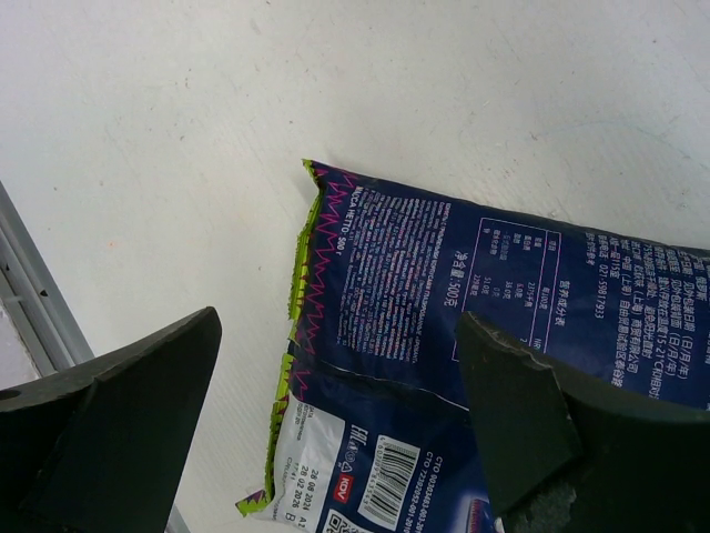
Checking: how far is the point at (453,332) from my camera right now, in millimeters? 177
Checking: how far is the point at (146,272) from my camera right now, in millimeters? 275
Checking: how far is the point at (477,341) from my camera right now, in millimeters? 126
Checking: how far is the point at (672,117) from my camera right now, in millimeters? 202
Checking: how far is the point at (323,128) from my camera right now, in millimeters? 244
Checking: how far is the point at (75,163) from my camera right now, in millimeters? 285
